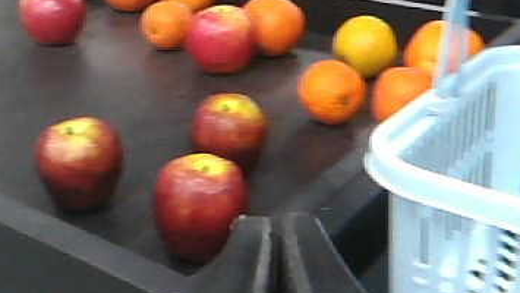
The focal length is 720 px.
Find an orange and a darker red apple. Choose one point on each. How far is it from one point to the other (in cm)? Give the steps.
Orange: at (279, 21), depth ≈ 102.6 cm
Darker red apple: at (54, 10), depth ≈ 107.6 cm
Offset in the image plane ≈ 33.2 cm
Depth offset = 107.6 − 102.6 = 5.0 cm
Straight-line distance = √(offset in the image plane² + depth offset²) = √(33.2² + 5.0²) = 33.6 cm
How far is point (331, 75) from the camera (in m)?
0.81
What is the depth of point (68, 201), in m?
0.65
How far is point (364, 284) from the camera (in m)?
0.54
